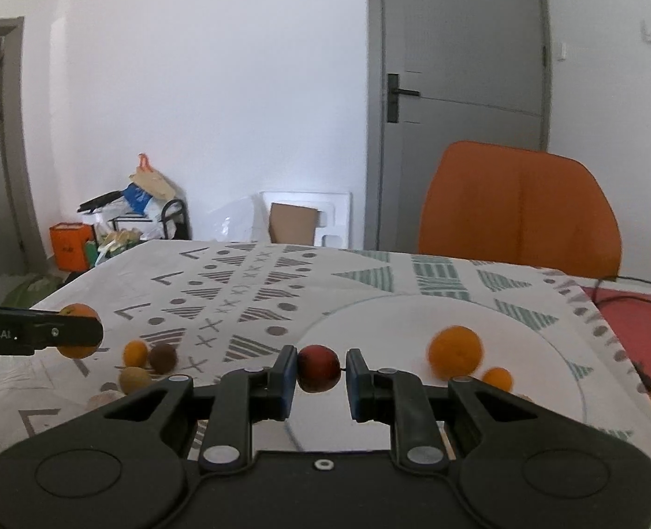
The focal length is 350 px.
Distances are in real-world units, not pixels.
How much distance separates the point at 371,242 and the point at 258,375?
1.675 m

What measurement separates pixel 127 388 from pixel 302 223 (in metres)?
1.537

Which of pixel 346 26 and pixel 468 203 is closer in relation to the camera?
pixel 468 203

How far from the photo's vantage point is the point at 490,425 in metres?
0.062

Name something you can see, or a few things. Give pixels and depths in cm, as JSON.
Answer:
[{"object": "white plate", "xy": [407, 318], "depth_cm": 28.9}, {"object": "red fruit", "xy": [319, 368], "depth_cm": 12.0}]

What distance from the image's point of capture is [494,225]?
65.9 cm

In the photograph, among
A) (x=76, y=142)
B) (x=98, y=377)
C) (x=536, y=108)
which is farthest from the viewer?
(x=76, y=142)

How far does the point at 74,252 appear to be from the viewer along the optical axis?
1979 mm

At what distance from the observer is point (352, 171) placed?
163.9 cm

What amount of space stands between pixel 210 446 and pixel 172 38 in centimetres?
211.5

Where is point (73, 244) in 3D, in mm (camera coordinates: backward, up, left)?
(-1960, 147, 1762)

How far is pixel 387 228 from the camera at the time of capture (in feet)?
5.573

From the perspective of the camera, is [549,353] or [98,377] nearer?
[549,353]

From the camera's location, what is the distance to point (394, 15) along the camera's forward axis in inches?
50.66

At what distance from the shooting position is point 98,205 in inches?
67.33

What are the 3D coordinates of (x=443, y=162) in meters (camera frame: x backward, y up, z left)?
(-0.663, 0.211, -0.241)

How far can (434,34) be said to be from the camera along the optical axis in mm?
1291

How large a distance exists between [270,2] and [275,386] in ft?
6.126
